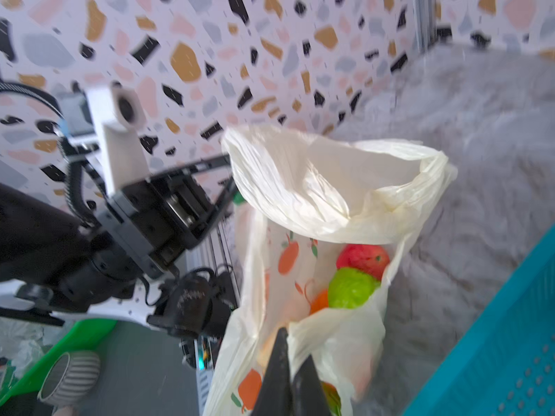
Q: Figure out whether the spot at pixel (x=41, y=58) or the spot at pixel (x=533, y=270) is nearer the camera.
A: the spot at pixel (x=533, y=270)
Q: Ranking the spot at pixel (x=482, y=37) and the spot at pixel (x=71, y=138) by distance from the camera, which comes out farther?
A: the spot at pixel (x=482, y=37)
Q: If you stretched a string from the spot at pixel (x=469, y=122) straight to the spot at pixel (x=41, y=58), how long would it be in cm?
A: 76.5 centimetres
